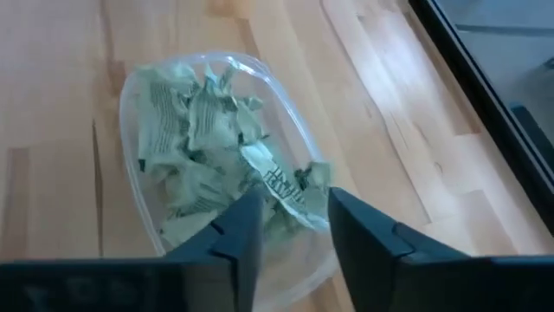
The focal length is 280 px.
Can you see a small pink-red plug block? nope
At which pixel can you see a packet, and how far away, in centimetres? (x=286, y=184), 14.7 cm
